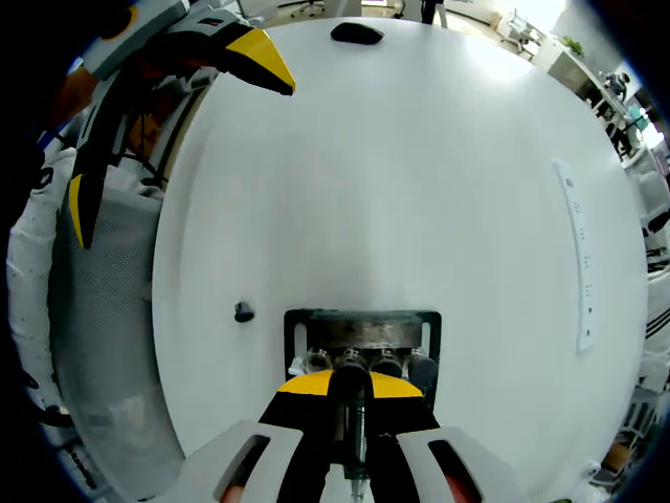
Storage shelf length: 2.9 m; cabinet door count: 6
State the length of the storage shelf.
2.9 m
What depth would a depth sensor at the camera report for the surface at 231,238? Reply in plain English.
Maybe 7.9 inches.
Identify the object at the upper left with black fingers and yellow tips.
It is a robot gripper.
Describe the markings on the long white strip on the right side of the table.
It has a line of small dark marks running along its length.
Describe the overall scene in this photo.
A wide-angle view looks down on a white tabletop, with a dark frame holding a row of small round items near the bottom and a few other objects spread around. Black and yellow gripper fingers reach in from the bottom, and another black and yellow gripper is at the upper left. A room with furniture and equipment is visible around the table's edges.
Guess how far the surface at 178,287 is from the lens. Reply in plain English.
I'd estimate 7.7 inches.
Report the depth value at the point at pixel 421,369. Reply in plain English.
I'd say 4.5 inches.
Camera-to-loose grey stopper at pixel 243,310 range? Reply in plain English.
Its depth is about 7.2 inches.
